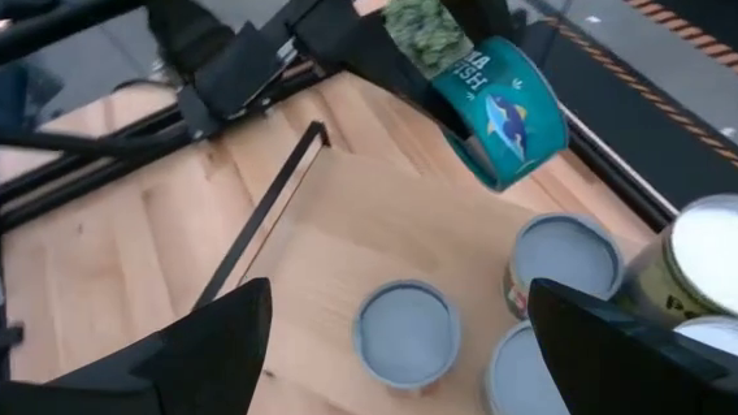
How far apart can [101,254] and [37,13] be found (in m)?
0.489

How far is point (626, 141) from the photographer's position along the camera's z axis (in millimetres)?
1500

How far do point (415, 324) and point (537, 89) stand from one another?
153 millimetres

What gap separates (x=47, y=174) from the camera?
0.605 m

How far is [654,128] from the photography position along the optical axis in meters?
1.510

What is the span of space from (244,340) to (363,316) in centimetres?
17.9

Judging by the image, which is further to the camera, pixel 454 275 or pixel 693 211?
pixel 454 275

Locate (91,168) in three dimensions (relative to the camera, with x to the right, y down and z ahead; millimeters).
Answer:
(-403, -57, 610)

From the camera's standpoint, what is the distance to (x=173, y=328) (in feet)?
0.243

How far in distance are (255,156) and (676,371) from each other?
0.578 meters

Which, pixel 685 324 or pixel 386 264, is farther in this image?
pixel 386 264

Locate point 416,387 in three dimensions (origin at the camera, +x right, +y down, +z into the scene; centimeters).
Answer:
(2.6, 10.0, 23.2)

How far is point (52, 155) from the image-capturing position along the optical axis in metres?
0.643

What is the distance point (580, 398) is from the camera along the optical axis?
0.086 m

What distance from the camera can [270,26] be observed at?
0.177m

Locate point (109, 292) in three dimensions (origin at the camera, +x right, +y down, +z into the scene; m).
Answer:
(-0.321, 0.105, 0.516)

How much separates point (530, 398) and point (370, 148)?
41.8 centimetres

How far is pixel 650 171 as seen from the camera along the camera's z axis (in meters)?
1.425

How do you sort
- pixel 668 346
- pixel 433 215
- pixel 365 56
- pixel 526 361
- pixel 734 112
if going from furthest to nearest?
pixel 734 112, pixel 433 215, pixel 526 361, pixel 365 56, pixel 668 346

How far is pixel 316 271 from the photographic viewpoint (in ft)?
1.103

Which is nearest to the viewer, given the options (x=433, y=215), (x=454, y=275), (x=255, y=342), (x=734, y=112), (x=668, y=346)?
(x=668, y=346)

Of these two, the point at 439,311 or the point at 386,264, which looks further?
the point at 386,264

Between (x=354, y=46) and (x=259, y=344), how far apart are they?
0.125 m
